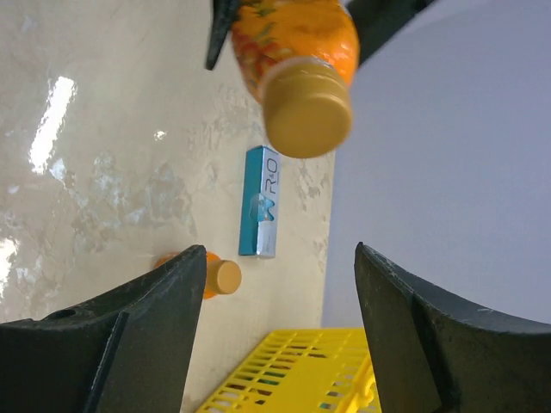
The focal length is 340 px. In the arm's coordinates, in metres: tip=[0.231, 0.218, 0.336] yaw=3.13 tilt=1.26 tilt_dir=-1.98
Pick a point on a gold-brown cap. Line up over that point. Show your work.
Gold-brown cap: pixel (306, 107)
Going straight down, the gripper lands at: (41, 265)
Error right in the picture ≈ -0.011 m, after correcting for the viewing angle (in raw pixels, the point is right of the landing spot)
Error up in the picture ≈ 0.057 m
Picture right, in the arm's axes = (cos(yaw), sin(yaw)) = (cos(3.13), sin(3.13)) = (-1.000, 0.012)
Picture up, in the arm's axes = (-sin(yaw), cos(yaw)) = (-0.012, -1.000)
Move = error right * picture right + error up * picture up = -0.011 * (-1.000, 0.012) + 0.057 * (-0.012, -1.000) = (0.010, -0.057) m
Target = tip + move = (0.231, 0.218) + (0.010, -0.057) = (0.241, 0.161) m
Distance to move = sqrt(0.010^2 + (-0.057)^2) = 0.058 m
Lined up already (within 0.02 m)? 0.058 >= 0.02, so no
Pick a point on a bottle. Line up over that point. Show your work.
Bottle: pixel (295, 46)
Going straight down, the gripper lands at: (41, 265)
Error right in the picture ≈ -0.009 m, after correcting for the viewing angle (in raw pixels, the point is right of the landing spot)
Error up in the picture ≈ 0.089 m
Picture right, in the arm's axes = (cos(yaw), sin(yaw)) = (cos(3.13), sin(3.13)) = (-1.000, 0.012)
Picture up, in the arm's axes = (-sin(yaw), cos(yaw)) = (-0.012, -1.000)
Move = error right * picture right + error up * picture up = -0.009 * (-1.000, 0.012) + 0.089 * (-0.012, -1.000) = (0.008, -0.089) m
Target = tip + move = (0.231, 0.218) + (0.008, -0.089) = (0.239, 0.129) m
Distance to move = sqrt(0.008^2 + (-0.089)^2) = 0.089 m
Lined up already (within 0.02 m)? 0.089 >= 0.02, so no
